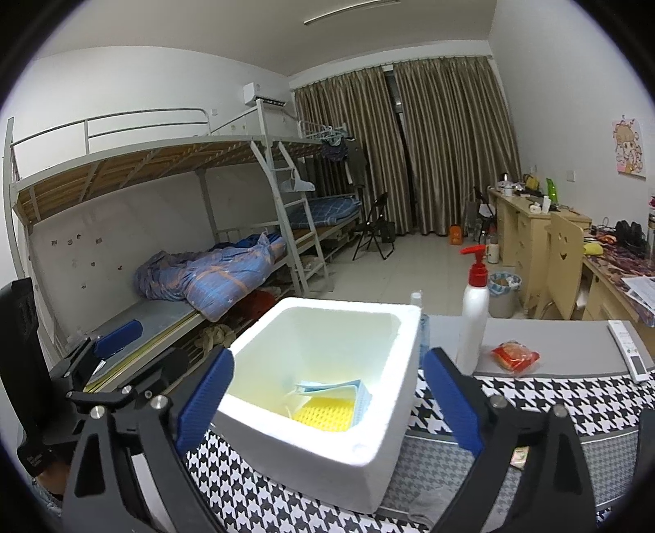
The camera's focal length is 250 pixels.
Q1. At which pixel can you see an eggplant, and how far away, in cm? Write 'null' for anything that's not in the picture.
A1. null

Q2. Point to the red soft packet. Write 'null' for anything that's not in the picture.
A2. (x=515, y=356)

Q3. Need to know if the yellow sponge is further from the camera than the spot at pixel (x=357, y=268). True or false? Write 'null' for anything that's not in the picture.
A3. false

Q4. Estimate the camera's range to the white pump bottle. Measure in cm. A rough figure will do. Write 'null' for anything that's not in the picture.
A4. about 29 cm

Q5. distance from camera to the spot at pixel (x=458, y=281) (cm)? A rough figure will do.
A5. about 213 cm

